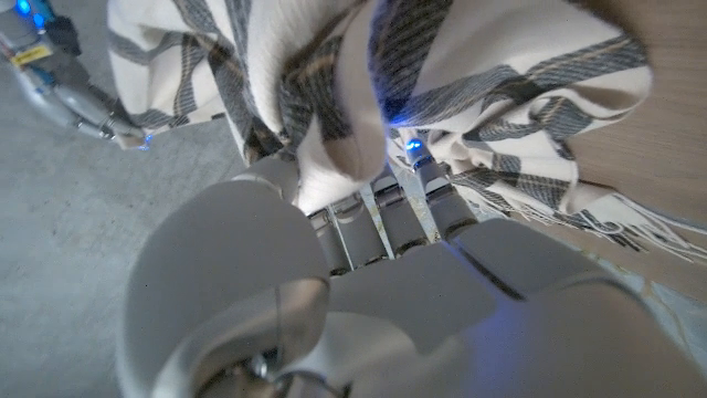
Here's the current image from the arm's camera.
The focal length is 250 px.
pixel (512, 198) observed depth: 15.0 inches
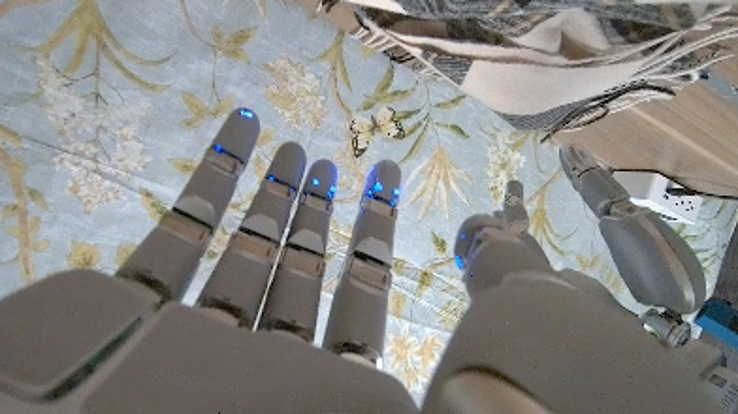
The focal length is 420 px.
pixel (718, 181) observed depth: 27.9 inches
